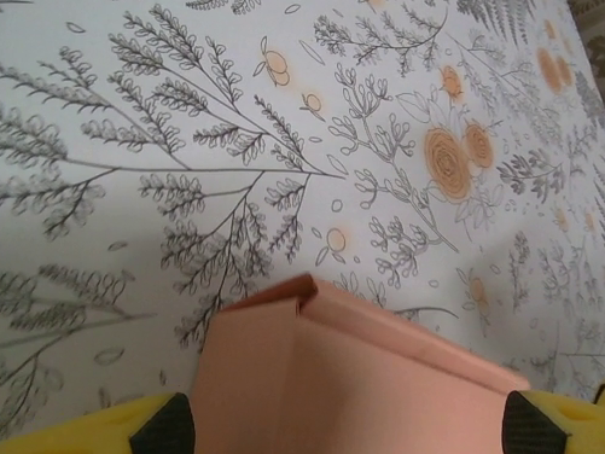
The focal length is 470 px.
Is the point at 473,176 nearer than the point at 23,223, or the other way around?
the point at 23,223

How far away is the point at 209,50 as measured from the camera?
0.522ft

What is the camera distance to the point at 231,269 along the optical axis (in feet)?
0.469

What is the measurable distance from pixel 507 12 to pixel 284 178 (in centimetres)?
28.7

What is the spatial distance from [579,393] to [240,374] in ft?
0.834

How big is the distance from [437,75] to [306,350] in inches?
7.99

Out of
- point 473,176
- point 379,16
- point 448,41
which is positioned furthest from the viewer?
point 448,41

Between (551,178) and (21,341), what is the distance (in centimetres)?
33.0

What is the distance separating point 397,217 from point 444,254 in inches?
1.36

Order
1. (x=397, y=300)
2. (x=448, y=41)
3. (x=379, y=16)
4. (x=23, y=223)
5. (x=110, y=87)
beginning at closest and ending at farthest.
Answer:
(x=23, y=223) → (x=110, y=87) → (x=397, y=300) → (x=379, y=16) → (x=448, y=41)

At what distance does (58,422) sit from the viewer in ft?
0.347

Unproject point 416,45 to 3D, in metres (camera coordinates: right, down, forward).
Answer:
(0.060, -0.096, 0.248)

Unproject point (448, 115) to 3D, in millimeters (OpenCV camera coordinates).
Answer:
(79, -61, 252)

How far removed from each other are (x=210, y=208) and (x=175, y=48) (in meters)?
0.052

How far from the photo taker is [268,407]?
0.309 feet

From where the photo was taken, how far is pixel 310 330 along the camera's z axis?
102mm

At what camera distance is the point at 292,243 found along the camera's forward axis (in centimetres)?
16.0

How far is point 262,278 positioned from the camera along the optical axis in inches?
5.88

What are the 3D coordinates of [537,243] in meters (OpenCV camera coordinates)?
(0.148, 0.010, 0.284)

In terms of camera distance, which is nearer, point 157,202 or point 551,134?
point 157,202

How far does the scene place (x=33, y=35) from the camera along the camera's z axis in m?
0.125

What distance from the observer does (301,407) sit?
9.5cm
